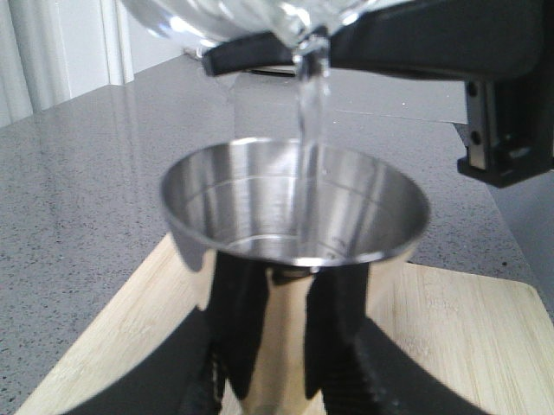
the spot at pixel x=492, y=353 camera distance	9.8in
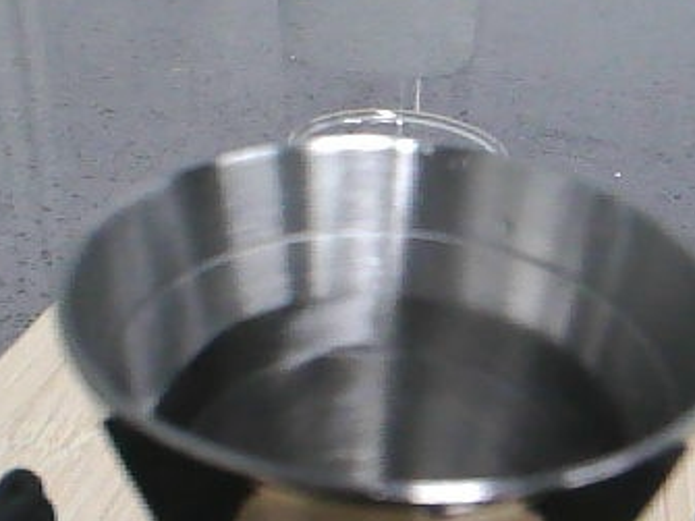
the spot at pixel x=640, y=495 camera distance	4.2in
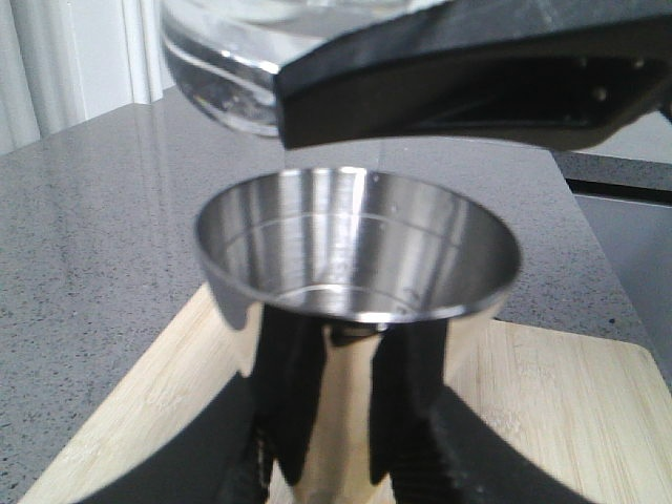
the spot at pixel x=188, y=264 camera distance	15.6in
